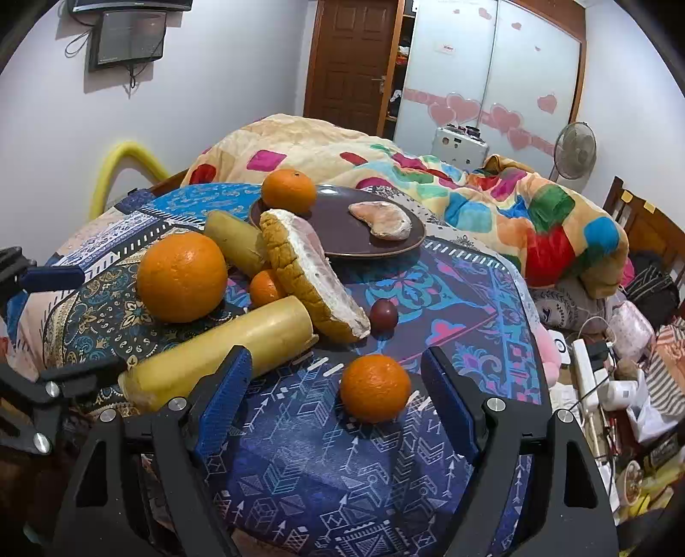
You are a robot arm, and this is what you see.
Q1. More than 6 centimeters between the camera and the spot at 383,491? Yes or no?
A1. Yes.

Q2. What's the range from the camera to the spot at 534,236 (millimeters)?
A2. 490 millimeters.

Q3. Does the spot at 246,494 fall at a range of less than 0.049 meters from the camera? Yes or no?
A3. No.

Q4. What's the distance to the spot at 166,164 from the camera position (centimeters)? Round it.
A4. 117 centimeters.

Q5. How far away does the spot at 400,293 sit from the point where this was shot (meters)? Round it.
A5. 0.22 meters.

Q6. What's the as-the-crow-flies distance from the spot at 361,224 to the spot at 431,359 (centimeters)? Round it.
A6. 23 centimeters.

